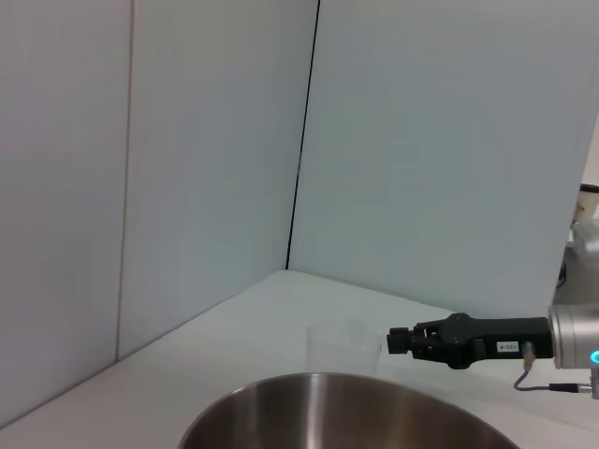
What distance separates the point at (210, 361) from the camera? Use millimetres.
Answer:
about 616 millimetres
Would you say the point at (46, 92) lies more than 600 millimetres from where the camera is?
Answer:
no
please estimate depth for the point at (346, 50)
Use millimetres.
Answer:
about 838 millimetres
